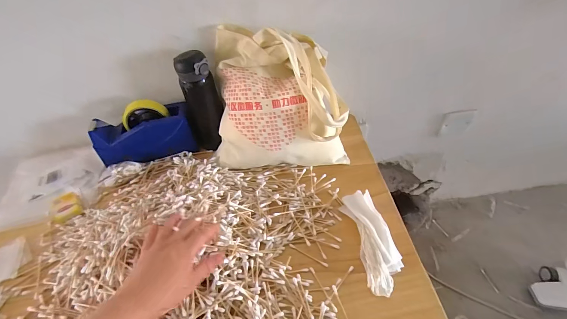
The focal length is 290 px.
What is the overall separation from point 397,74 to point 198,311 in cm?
79.3

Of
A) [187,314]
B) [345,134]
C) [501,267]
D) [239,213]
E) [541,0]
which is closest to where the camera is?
[187,314]

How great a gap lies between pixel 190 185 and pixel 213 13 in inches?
12.86

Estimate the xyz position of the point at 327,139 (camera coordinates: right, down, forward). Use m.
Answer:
(0.084, -0.037, 0.548)

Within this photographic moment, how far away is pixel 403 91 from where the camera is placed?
851mm

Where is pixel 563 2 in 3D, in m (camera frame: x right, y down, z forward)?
(0.730, -0.408, 0.755)

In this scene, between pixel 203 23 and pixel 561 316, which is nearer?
pixel 203 23

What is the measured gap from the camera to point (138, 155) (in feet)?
1.981

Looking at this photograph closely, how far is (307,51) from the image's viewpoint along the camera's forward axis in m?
0.529

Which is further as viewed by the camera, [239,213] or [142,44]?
[142,44]

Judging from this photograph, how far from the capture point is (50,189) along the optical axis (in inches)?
23.46

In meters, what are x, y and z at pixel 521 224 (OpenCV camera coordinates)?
(0.823, 0.225, 1.001)

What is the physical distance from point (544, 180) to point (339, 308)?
899 mm

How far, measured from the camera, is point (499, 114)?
970 millimetres

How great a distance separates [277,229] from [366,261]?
155mm

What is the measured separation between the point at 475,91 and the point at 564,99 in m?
0.243

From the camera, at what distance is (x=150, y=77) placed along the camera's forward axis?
60.2cm

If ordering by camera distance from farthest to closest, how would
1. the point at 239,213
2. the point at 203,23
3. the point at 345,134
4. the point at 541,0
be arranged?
the point at 541,0, the point at 345,134, the point at 203,23, the point at 239,213

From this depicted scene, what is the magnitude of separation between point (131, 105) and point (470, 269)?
108.3 centimetres

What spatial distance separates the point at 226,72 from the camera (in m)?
0.533

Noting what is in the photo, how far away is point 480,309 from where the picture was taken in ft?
2.747

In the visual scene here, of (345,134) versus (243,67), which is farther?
(345,134)

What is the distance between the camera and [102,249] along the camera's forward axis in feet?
1.460
